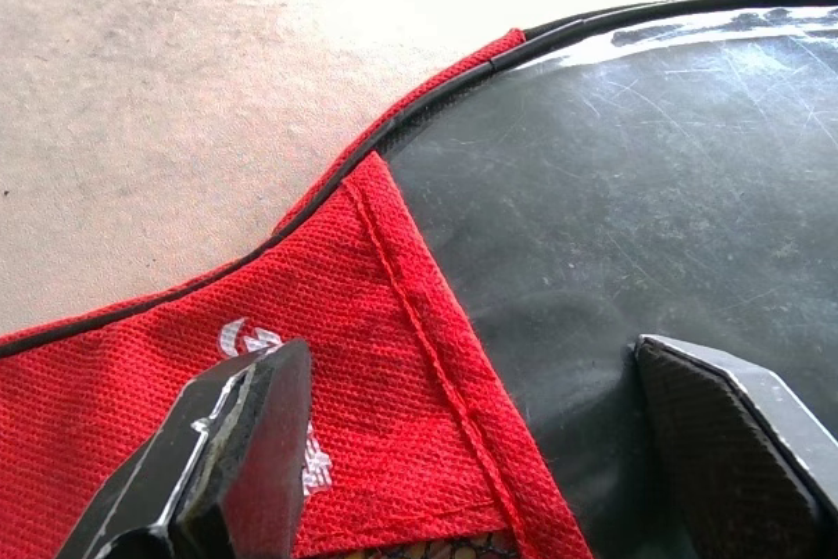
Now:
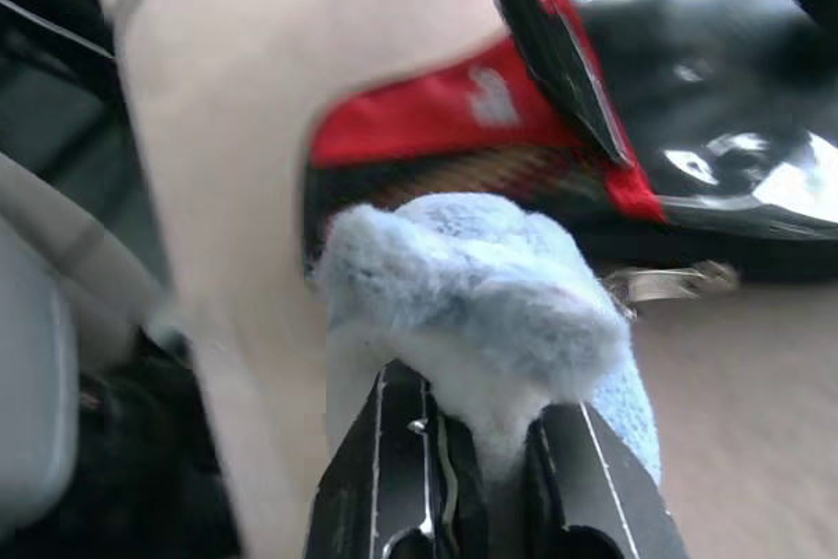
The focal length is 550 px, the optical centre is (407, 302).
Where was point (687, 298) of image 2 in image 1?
out of view
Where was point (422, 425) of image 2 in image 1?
moved
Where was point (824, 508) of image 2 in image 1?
out of view
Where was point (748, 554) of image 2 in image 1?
out of view
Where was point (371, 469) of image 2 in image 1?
on the gripper
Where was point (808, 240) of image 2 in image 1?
out of view
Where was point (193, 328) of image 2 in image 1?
out of view
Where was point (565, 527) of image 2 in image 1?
on the gripper
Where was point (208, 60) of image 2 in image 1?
out of view
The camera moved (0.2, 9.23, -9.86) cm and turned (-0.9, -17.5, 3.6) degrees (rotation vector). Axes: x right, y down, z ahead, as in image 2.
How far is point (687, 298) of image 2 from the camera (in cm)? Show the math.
In image 1: out of view, so can't triangulate
Depth by eye ≈ 14.4 cm
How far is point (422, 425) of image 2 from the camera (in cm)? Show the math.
In image 1: it moved, so can't triangulate
Depth by eye ≈ 6.4 cm
